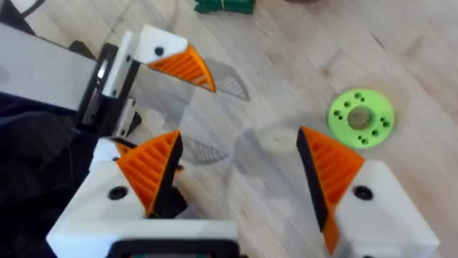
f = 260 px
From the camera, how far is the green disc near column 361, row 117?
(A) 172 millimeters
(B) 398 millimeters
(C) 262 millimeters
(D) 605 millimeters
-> B
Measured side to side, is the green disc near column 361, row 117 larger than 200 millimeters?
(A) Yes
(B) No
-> B
